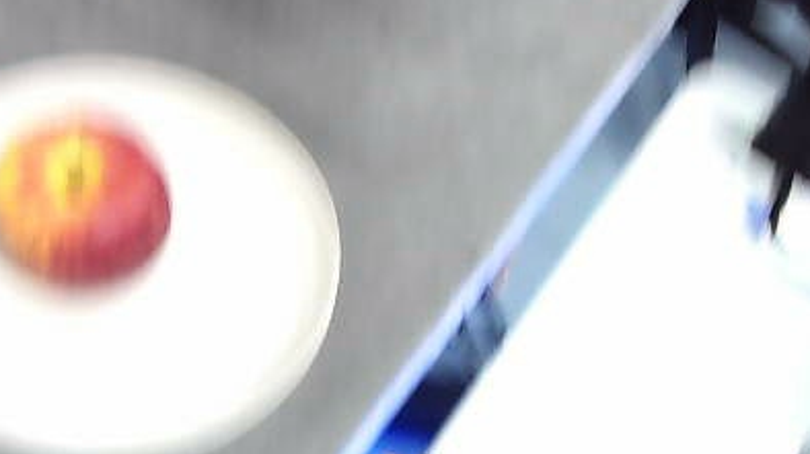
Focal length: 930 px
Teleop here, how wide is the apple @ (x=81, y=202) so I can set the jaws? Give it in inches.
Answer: 3.0
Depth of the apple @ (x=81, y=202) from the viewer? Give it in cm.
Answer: 40.8
